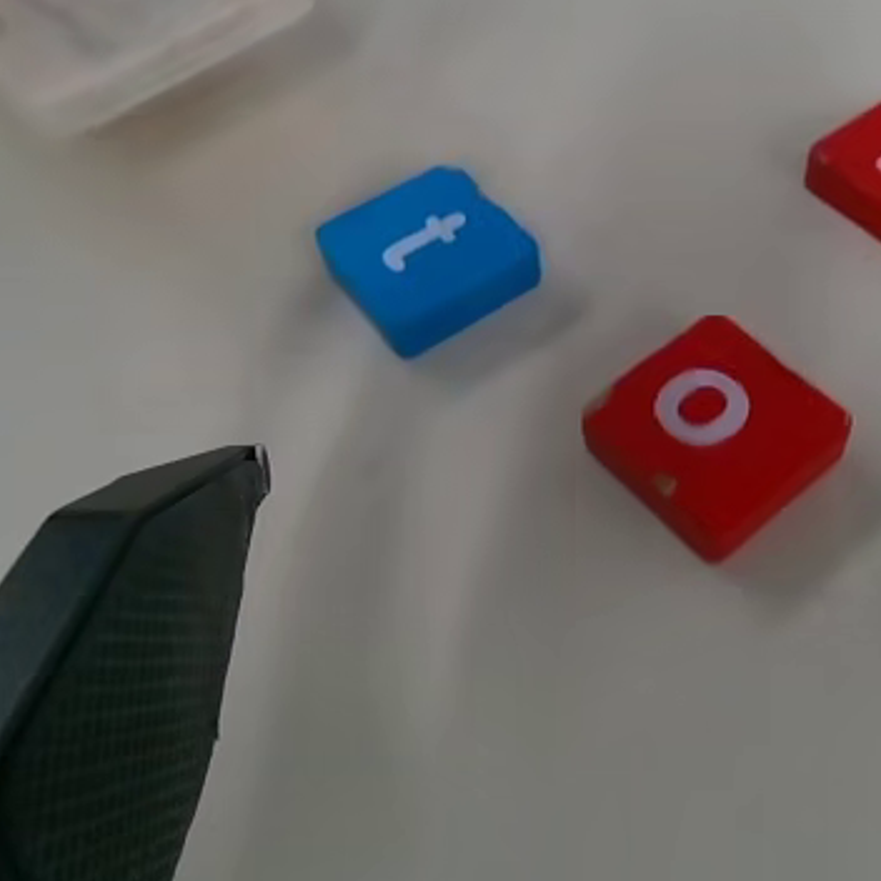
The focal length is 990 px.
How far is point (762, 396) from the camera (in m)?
0.16
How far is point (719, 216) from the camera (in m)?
0.20
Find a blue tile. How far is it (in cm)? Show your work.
Location: (429, 256)
Edges: (355, 299), (503, 210)
Apparent size = sqrt((503 - 355)^2 + (299 - 210)^2) = 173 px
Actual size ≈ 3.3 cm
Distance = focal length * actual size / apparent size = 990 * 3.3 / 173 = 18.9 cm
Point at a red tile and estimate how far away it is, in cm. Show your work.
Location: (712, 431)
Edges: (646, 359), (789, 502)
Apparent size = sqrt((789 - 646)^2 + (502 - 359)^2) = 202 px
Actual size ≈ 3.3 cm
Distance = focal length * actual size / apparent size = 990 * 3.3 / 202 = 16.2 cm
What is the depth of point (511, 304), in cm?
18.6
